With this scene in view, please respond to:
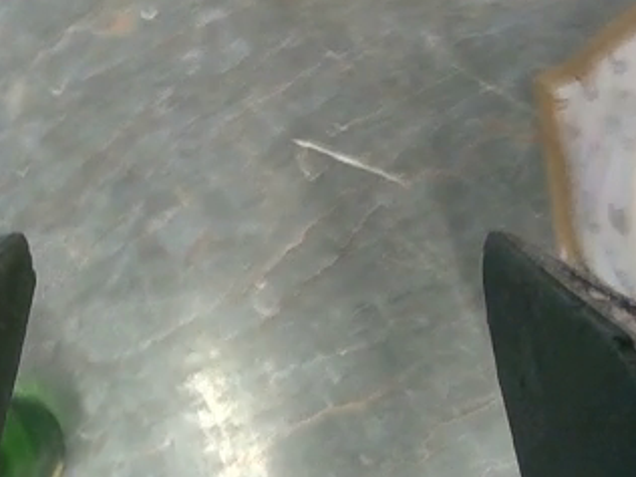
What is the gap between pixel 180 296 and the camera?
457 mm

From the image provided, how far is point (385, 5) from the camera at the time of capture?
471mm

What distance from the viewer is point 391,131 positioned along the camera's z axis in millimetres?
465

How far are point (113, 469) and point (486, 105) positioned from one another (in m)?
0.298

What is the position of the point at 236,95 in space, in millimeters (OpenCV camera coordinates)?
(-49, -86, 467)

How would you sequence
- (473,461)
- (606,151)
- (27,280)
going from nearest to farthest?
(27,280) → (606,151) → (473,461)

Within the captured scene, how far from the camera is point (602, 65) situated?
0.343 meters

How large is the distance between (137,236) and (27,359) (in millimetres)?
94

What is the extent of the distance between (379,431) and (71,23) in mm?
304

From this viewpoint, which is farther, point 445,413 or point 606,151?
point 445,413

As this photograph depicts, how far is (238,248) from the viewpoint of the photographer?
0.459 m

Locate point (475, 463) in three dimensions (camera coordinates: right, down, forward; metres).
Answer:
(0.085, 0.121, 0.451)

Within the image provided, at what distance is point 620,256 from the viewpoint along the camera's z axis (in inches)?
13.16

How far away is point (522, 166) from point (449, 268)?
74mm

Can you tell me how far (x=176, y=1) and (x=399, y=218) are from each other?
191 mm

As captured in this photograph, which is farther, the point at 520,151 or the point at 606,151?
the point at 520,151

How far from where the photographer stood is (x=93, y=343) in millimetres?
455

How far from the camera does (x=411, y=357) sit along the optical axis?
45.5 cm

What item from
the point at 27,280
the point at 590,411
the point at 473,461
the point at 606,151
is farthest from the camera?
the point at 473,461

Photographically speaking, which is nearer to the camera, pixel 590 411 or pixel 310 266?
pixel 590 411

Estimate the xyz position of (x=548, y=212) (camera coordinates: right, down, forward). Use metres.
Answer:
(0.132, -0.016, 0.463)

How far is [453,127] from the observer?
18.33 inches

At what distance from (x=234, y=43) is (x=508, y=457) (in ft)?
0.930
